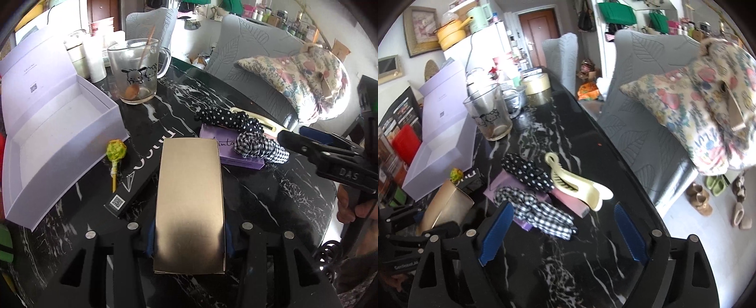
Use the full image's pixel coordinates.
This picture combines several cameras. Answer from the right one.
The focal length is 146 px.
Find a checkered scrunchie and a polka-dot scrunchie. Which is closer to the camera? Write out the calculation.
Checkered scrunchie: pixel (543, 213), depth: about 13.8 cm
Polka-dot scrunchie: pixel (529, 175), depth: about 16.9 cm
Depths: 13.8 < 16.9
Closer to the camera: checkered scrunchie
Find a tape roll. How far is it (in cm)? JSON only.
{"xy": [537, 87], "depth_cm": 44.4}
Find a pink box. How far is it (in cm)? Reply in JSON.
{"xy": [569, 201], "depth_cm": 16.0}
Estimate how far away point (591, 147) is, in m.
0.232
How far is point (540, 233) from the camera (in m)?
0.153
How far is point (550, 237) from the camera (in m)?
0.148
